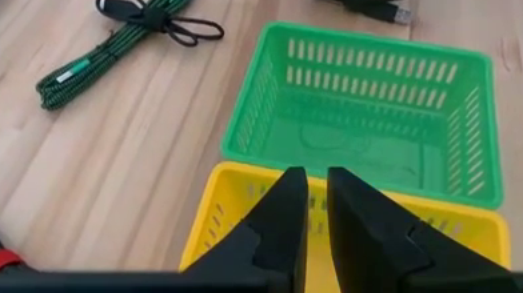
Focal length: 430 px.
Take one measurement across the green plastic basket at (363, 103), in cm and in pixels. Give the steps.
Physical size ≈ 14.9 cm
Edge pixels: (243, 87), (496, 133)
Size in the image = √((496 - 243)² + (133 - 87)²) = 257 px
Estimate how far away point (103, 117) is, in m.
0.32
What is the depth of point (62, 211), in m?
0.28
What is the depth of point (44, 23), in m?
0.38
